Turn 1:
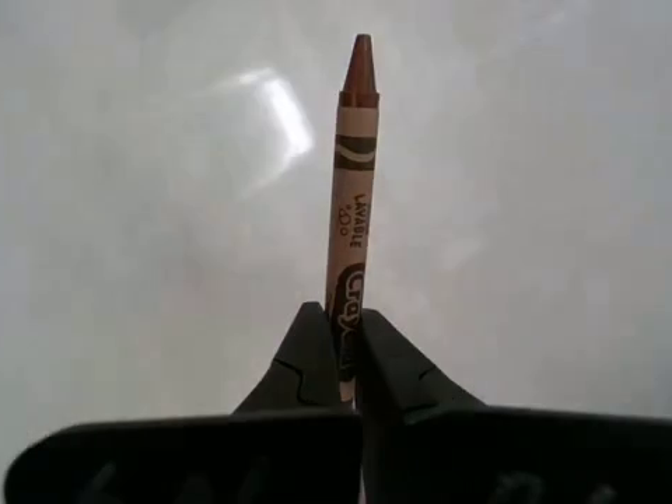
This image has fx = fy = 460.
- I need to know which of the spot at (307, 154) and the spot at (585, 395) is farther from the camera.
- The spot at (585, 395).
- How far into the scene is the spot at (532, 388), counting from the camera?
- 0.235 meters.
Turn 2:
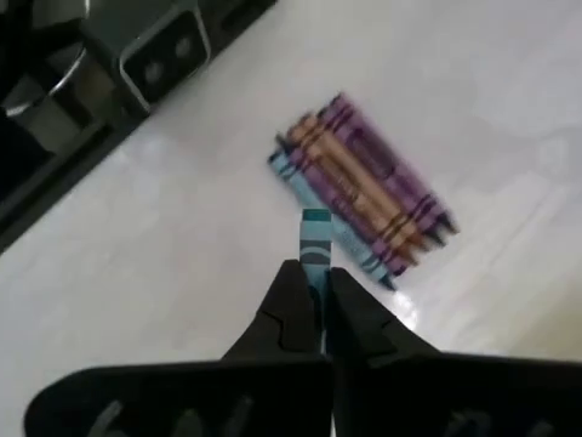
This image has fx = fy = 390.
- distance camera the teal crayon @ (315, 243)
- 0.106 meters.
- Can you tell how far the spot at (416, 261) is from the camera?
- 0.197 meters.
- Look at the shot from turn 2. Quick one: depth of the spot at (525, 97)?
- 0.217 meters.
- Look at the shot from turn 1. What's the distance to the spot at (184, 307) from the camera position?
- 0.180 meters.
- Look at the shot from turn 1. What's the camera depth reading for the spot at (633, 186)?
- 0.257 meters.
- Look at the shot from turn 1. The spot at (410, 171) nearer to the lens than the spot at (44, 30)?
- No.
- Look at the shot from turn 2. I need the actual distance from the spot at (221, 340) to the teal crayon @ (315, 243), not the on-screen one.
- 0.107 meters.
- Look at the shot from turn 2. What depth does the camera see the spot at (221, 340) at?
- 0.190 meters.
